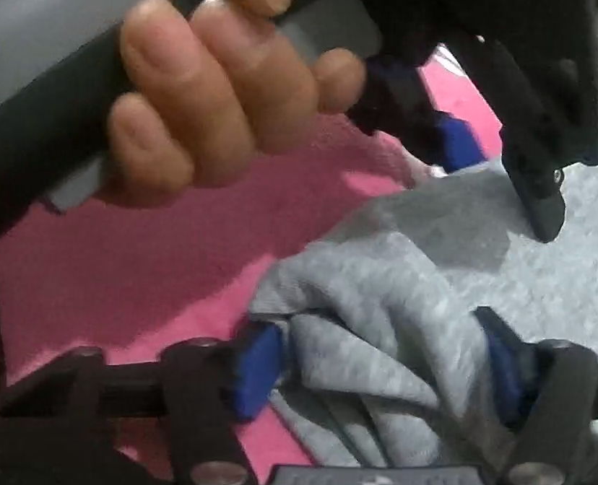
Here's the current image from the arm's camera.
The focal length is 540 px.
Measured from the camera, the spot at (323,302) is 124 mm away.
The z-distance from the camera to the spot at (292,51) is 102 mm.
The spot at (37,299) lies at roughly 138 mm from the camera.
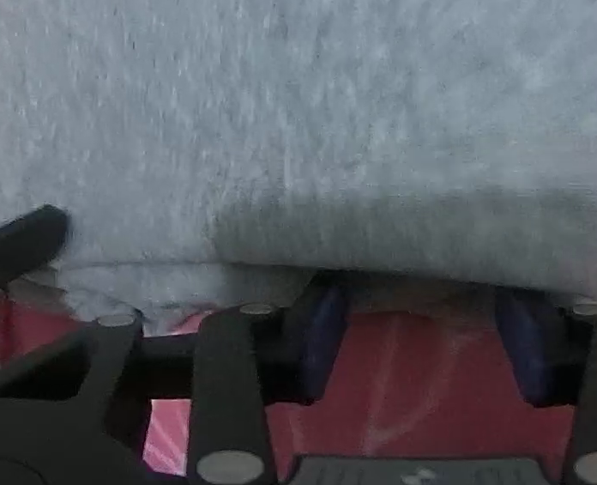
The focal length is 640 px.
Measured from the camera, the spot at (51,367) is 85 mm away.
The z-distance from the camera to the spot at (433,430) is 162 mm.
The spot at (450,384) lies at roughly 163 mm from the camera.
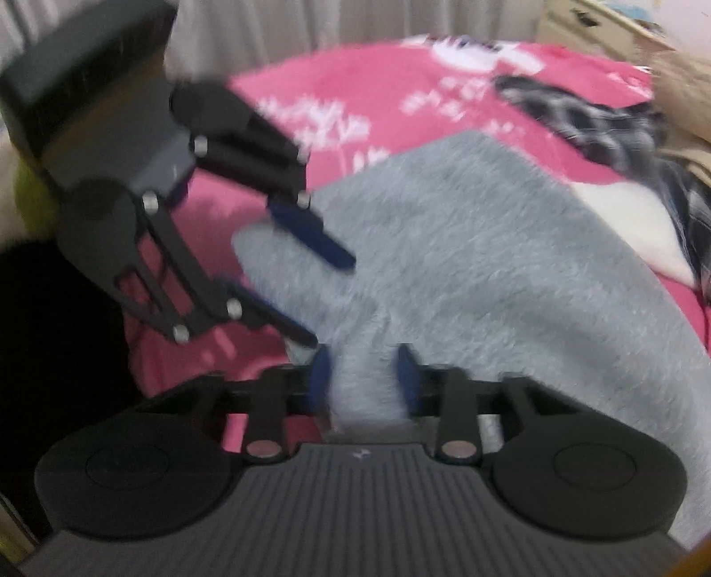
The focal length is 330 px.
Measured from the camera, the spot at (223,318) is 135 mm away.
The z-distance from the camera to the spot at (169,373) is 190 mm.
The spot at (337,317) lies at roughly 177 mm from the camera.
